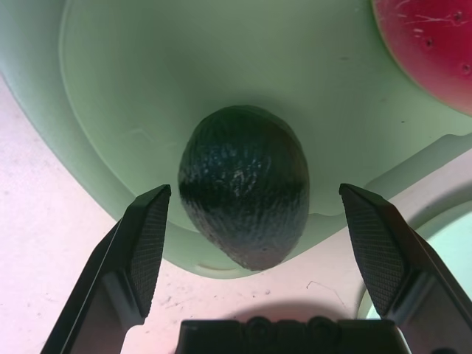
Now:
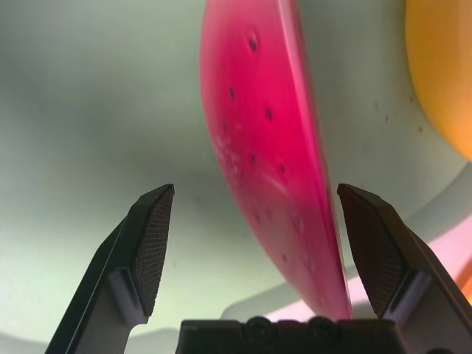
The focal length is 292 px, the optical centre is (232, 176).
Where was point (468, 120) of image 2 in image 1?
out of view
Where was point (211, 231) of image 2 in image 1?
[352, 100]
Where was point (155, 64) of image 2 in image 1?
out of view
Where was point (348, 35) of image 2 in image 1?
out of view
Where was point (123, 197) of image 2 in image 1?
[278, 68]
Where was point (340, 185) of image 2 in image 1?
on the gripper
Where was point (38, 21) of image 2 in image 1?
out of view
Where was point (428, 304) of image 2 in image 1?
on the gripper
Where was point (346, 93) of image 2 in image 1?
out of view
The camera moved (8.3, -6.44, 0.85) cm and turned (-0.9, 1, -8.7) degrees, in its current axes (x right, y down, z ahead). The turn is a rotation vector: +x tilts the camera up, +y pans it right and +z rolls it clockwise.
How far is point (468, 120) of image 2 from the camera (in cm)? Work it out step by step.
Match in image 1: out of view, so can't triangulate
Depth by eye ≈ 12.7 cm
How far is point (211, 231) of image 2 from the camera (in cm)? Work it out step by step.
Match in image 1: (352, 100)
Lens distortion: small
Without the rotation = (352, 100) rotated by (0.9, -1, 8.7) degrees = (357, 114)
Shift in x = 357 − 211 = 146 px
Pixels from centre = 357 − 232 = 125 px
Depth = (focal length × move right − pixels from centre × move ahead) / shift = (292 × 8.3 − 125 × 0.85) / 146 = (2423.6 − 106.25) / 146 = 2317.35 / 146 = 15.9 cm
